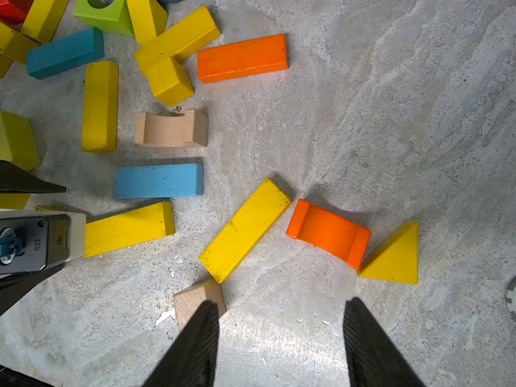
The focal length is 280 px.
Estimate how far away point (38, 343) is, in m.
0.272
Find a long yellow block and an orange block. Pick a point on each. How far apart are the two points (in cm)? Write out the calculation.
Long yellow block: at (266, 204), depth ~ 24.4 cm
Orange block: at (318, 226), depth ~ 23.1 cm
Offset across the image ~ 4.6 cm
Depth offset = 24.4 - 23.1 = 1.3 cm
Distance = sqrt(offset across the image**2 + depth offset**2) = sqrt(4.6**2 + 1.3**2) = 4.8 cm
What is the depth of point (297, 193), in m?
0.254
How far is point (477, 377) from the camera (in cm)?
20.9
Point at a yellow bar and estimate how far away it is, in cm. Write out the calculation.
Pixel: (101, 82)
Opposite edges: (99, 152), (101, 61)
Apparent span = sqrt((101 - 99)**2 + (152 - 61)**2) = 91 px
Real span ~ 9.4 cm
Depth = focal length * real span / apparent span = 280 * 9.4 / 91 = 28.9 cm
